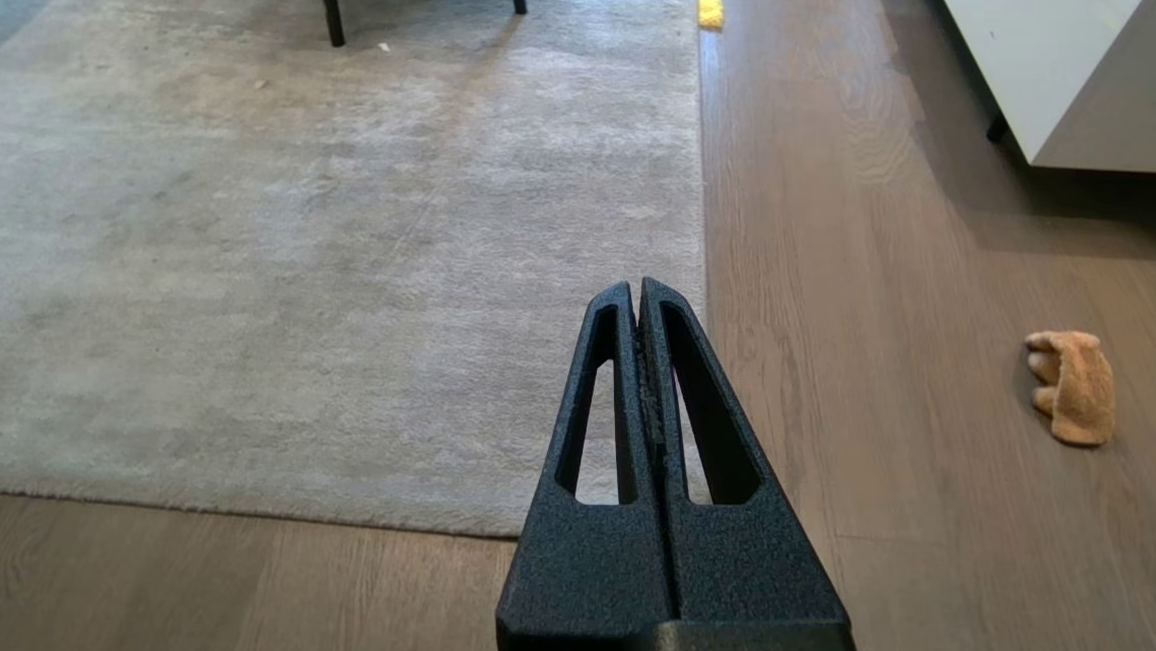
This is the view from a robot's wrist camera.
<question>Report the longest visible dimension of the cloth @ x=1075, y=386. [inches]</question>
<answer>~5.5 in.</answer>
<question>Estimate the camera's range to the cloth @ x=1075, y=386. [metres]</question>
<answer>~0.785 m.</answer>
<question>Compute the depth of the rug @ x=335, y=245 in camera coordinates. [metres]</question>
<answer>~1.010 m.</answer>
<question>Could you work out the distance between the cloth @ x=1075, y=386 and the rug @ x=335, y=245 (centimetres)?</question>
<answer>~101.8 cm.</answer>
